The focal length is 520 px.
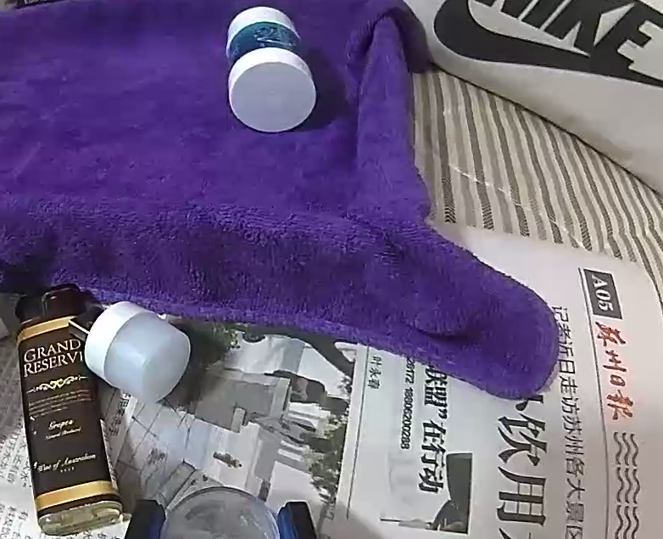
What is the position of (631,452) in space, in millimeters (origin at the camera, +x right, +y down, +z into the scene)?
(96, 49, 137)

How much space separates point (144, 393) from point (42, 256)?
0.058 meters

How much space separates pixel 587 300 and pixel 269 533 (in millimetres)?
135

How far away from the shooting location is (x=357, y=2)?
266 mm

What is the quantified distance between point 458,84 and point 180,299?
0.218 m

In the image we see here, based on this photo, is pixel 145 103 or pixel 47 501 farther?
pixel 145 103

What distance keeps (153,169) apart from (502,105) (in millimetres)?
195

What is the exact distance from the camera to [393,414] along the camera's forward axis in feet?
0.466

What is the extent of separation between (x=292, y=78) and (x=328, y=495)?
0.159 meters

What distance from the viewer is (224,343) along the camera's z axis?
0.153 meters

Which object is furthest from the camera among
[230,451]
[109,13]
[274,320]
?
[109,13]

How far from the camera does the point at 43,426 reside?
0.118 metres

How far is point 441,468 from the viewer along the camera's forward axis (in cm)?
13.2

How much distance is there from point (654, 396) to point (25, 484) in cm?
19.9

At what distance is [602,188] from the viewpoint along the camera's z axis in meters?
0.241

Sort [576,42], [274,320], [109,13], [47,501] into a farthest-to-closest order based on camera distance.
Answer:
[109,13] → [576,42] → [274,320] → [47,501]

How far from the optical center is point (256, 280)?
5.67 inches

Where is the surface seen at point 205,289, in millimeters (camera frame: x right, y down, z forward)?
(-36, 6, 148)

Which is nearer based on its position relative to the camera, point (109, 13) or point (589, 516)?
point (589, 516)

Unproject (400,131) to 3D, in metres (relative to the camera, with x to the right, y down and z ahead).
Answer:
(0.025, -0.048, 0.178)

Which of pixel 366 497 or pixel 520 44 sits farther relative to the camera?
pixel 520 44

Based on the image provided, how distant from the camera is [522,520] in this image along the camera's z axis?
0.402ft

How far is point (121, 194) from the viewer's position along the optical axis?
0.622 ft
